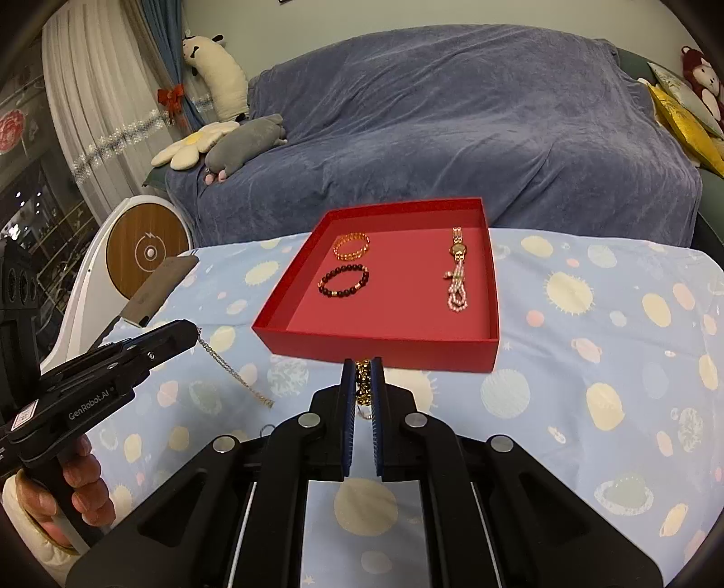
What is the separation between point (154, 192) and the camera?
112.3cm

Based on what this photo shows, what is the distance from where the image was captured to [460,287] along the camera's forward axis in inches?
11.55

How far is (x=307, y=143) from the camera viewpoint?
105.6 centimetres

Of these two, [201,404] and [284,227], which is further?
[284,227]

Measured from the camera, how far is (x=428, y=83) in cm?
86.9

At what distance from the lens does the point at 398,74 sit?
0.892 metres

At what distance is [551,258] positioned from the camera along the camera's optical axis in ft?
0.998

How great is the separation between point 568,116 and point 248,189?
1.271 meters

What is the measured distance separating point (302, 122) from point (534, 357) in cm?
144.1

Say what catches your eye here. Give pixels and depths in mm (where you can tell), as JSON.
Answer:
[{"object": "gold bead chain", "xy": [363, 385]}, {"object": "small metal ring", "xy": [267, 426]}, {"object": "tray", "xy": [376, 346], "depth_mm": 236}]

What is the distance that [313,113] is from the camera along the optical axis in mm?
1161

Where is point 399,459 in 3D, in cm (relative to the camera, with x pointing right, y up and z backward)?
(1.0, -4.3, -6.3)

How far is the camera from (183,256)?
0.571m

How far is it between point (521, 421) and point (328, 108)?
4.477ft

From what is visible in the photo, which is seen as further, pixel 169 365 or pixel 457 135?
pixel 457 135

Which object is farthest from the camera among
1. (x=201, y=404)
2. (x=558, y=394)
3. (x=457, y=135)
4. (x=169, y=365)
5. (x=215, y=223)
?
(x=215, y=223)

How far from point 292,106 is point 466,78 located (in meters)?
0.902

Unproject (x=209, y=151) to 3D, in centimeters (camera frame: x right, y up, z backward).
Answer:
(-72.1, 67.0, -104.6)
